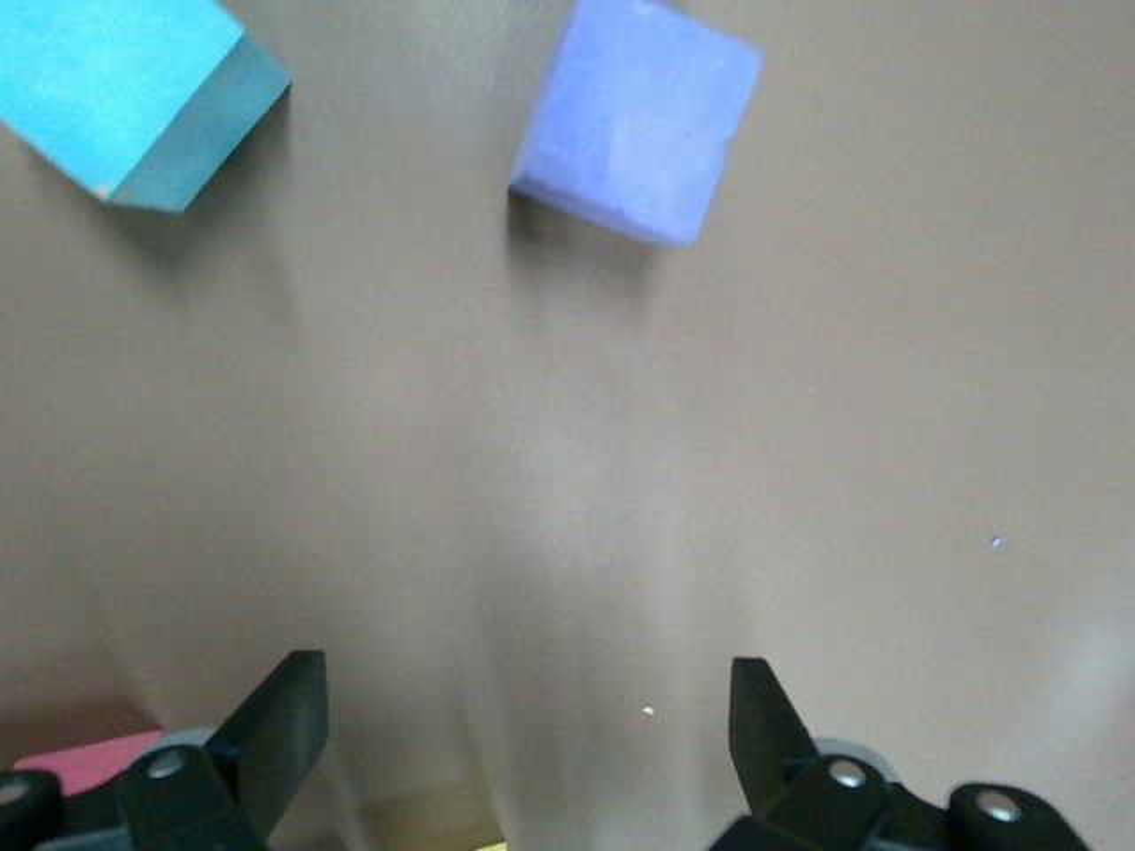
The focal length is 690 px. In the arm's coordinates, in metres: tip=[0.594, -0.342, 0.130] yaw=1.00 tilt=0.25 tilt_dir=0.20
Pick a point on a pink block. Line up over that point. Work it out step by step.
Pink block: at (84, 766)
Where the gripper would land: (493, 497)
Error right in the picture ≈ -0.177 m
Error up in the picture ≈ -0.103 m
Picture right, in the arm's axes = (cos(yaw), sin(yaw)) = (cos(1.00), sin(1.00)) = (0.540, 0.841)
Picture up, in the arm's axes = (-sin(yaw), cos(yaw)) = (-0.841, 0.540)
Move = error right · picture right + error up · picture up = -0.177 · (0.540, 0.841) + (-0.103) · (-0.841, 0.540) = (-0.009, -0.204) m
Target = tip + move = (0.594, -0.342) + (-0.009, -0.204) = (0.585, -0.546) m
Length of the move = √((-0.009)² + (-0.204)²) = 0.204 m
Lined up before moving (within 0.02 m)? 0.204 ≥ 0.02, so no
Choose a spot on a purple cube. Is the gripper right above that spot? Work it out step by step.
Purple cube: at (644, 89)
Where the gripper would land: (493, 497)
Error right in the picture ≈ 0.047 m
Error up in the picture ≈ 0.148 m
Picture right, in the arm's axes = (cos(yaw), sin(yaw)) = (cos(1.00), sin(1.00)) = (0.540, 0.841)
Picture up, in the arm's axes = (-sin(yaw), cos(yaw)) = (-0.841, 0.540)
Move = error right · picture right + error up · picture up = 0.047 · (0.540, 0.841) + 0.148 · (-0.841, 0.540) = (-0.099, 0.119) m
Target = tip + move = (0.594, -0.342) + (-0.099, 0.119) = (0.495, -0.223) m
Length of the move = √((-0.099)² + 0.119²) = 0.155 m
Lined up (within 0.02 m)? 0.155 ≥ 0.02, so no
